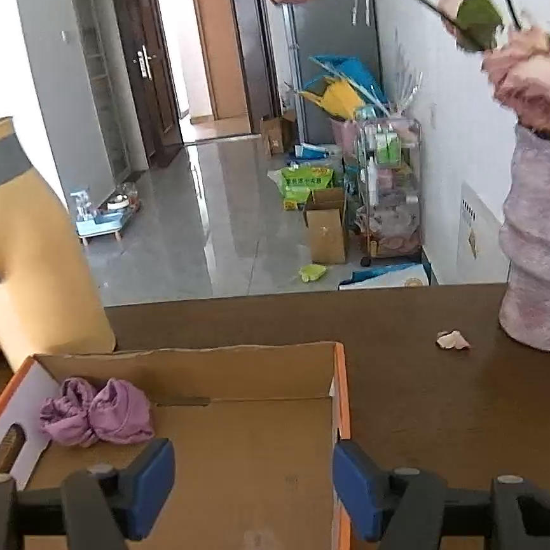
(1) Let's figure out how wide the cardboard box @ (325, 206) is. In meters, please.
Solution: Probably around 0.17 m.
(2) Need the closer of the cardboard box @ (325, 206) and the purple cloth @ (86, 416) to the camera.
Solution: That's the purple cloth.
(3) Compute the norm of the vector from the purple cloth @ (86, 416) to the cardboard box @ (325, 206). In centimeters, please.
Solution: Around 185 cm, point to point.
